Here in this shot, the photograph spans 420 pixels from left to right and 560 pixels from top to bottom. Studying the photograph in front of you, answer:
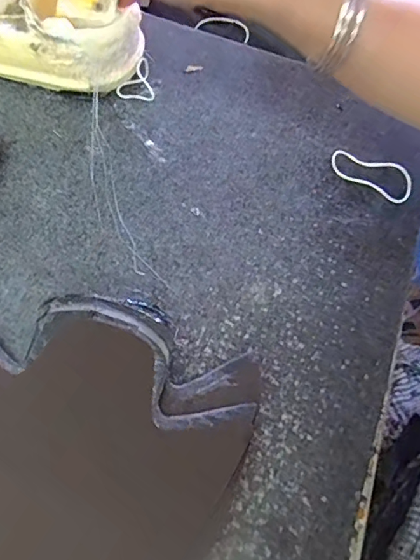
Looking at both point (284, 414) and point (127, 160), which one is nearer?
point (284, 414)

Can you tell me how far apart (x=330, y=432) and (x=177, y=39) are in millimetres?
346

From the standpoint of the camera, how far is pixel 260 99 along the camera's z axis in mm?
413

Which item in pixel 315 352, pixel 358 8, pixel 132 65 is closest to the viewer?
pixel 358 8

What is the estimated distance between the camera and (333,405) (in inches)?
13.35

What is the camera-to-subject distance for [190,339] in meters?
0.34

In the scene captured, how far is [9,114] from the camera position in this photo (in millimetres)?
387

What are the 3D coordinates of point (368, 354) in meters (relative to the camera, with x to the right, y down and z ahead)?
(0.103, 0.046, 0.353)

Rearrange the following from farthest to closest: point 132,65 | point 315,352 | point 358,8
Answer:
point 132,65 → point 315,352 → point 358,8

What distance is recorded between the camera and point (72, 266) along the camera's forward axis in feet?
1.15

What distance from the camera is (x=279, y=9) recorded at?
0.29m

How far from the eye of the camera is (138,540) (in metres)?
0.30

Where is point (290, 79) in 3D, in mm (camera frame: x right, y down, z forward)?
(70, -178, 423)

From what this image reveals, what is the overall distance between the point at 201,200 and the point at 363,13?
0.17 metres

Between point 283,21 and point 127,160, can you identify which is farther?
point 127,160

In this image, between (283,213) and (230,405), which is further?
(283,213)

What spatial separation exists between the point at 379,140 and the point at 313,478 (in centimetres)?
26.3

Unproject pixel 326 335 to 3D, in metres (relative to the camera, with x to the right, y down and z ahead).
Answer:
(0.076, 0.035, 0.353)

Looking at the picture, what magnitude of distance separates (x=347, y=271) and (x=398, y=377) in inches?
5.75

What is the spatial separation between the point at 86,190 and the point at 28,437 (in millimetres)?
179

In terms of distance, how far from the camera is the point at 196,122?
400 mm

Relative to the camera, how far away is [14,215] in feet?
1.17

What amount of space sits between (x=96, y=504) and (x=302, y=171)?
27.3 centimetres
